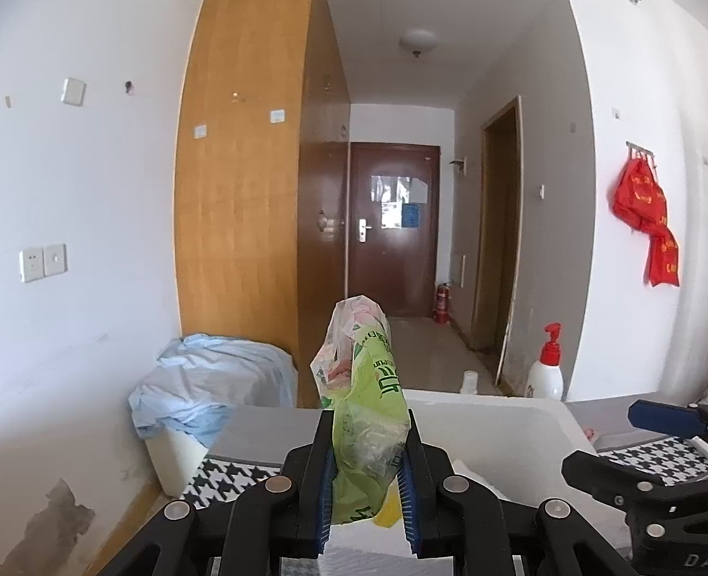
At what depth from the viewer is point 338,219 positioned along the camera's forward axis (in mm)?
2976

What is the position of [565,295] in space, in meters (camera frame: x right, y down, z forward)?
(1.029, 0.005, 1.412)

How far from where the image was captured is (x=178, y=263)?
55.08 inches

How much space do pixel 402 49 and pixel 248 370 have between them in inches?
102.90

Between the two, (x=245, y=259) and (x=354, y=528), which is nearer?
(x=354, y=528)

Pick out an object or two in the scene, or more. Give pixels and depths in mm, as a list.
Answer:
- white foam box (504, 422): 251 mm

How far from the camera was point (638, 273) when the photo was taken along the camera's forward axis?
3.862 ft

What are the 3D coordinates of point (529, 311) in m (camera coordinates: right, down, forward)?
(1.041, 0.116, 1.813)

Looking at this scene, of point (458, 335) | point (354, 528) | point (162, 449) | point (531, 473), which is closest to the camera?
point (354, 528)

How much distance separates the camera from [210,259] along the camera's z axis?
139.2 cm

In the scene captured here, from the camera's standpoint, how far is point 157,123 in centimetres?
112.3

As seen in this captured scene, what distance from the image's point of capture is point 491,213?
2620 mm

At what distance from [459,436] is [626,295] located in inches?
59.61

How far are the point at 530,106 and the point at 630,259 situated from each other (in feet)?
3.718

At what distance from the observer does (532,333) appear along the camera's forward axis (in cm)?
174.7

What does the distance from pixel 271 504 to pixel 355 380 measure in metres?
0.046

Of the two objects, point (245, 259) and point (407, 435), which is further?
point (245, 259)

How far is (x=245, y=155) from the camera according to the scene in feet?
4.276
